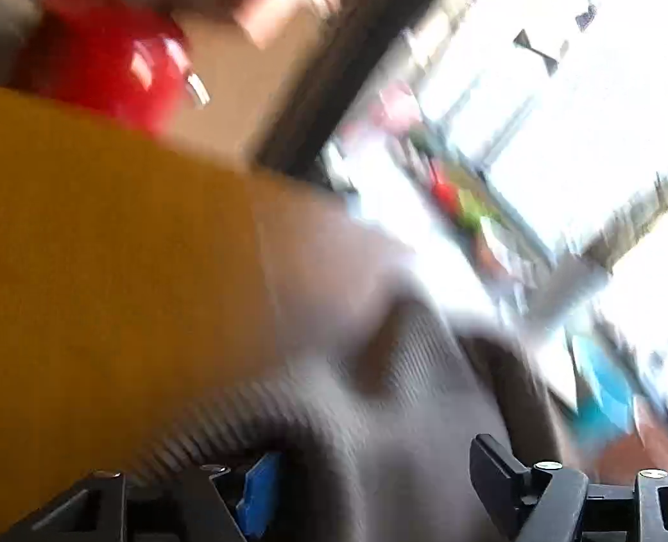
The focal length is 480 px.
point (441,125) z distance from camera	3544 millimeters.
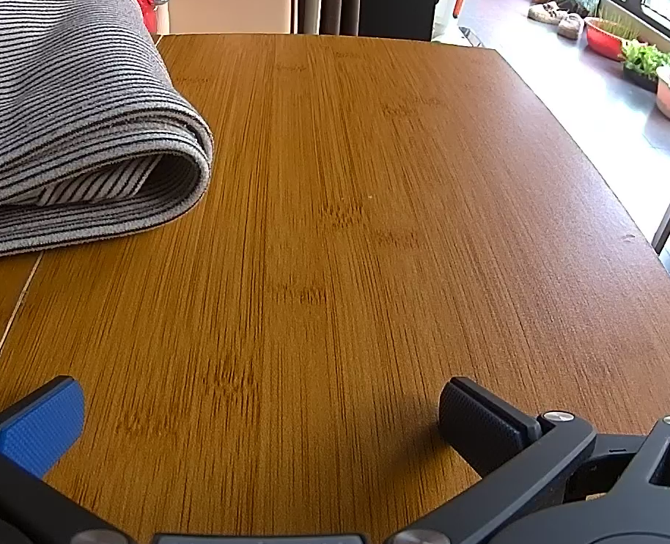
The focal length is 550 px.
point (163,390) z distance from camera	154 millimeters.
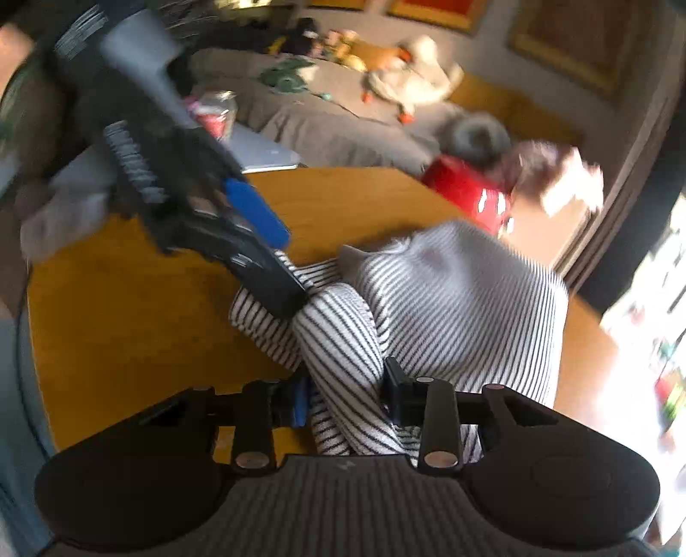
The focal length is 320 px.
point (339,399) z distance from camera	115 millimeters.
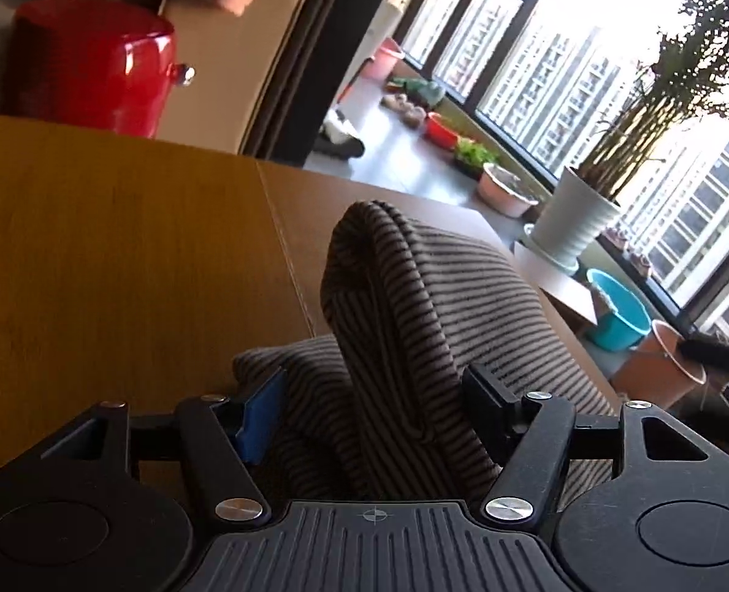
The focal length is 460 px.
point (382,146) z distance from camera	2166 millimeters.
